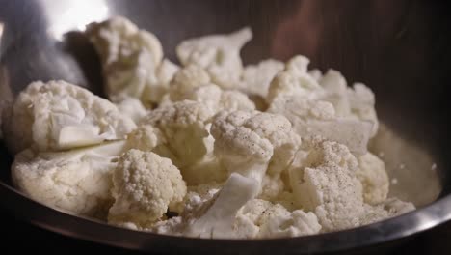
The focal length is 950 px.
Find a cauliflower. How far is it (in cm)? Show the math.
Location: (336, 189)
Edge pixels: (303, 163), (381, 219)
Apparent size = √((381 − 303)² + (219 − 163)²) = 96 px
Actual size ≈ 5.0 cm
Distance from the camera = focal length × actual size ÷ apparent size = 950 × 5.0 ÷ 96 = 49.5 cm
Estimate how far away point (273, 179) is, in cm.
51.8
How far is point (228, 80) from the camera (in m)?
0.63
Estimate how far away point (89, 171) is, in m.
0.50
